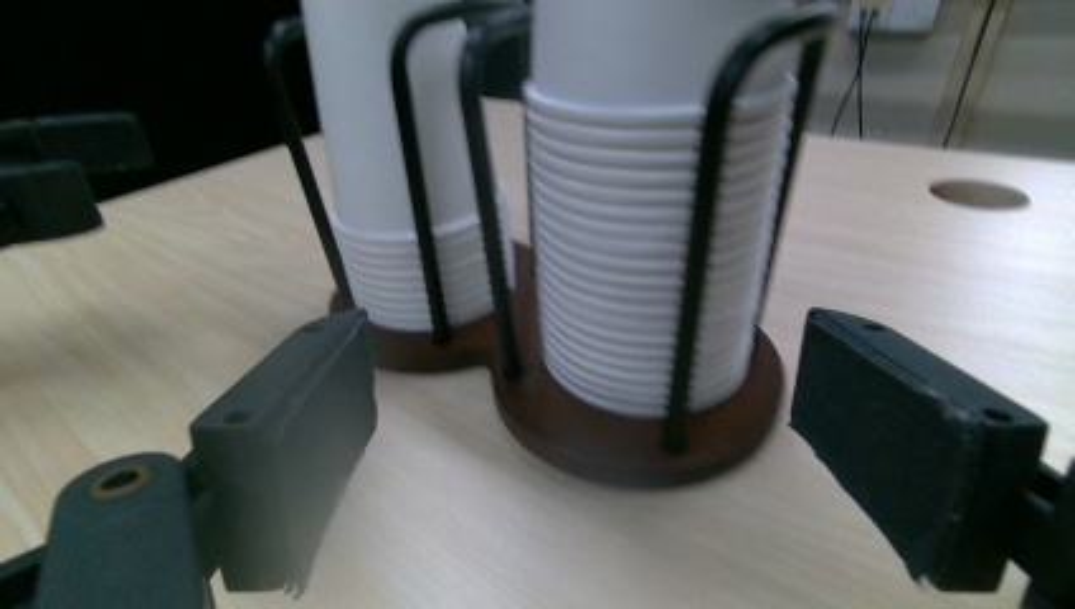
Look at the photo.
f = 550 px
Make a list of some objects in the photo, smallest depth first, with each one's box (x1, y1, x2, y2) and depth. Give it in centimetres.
white paper cup stack: [525, 0, 796, 419], 13.0 cm
brown wooden cup holder: [373, 246, 783, 487], 17.6 cm
white paper cup stack: [302, 0, 492, 332], 18.1 cm

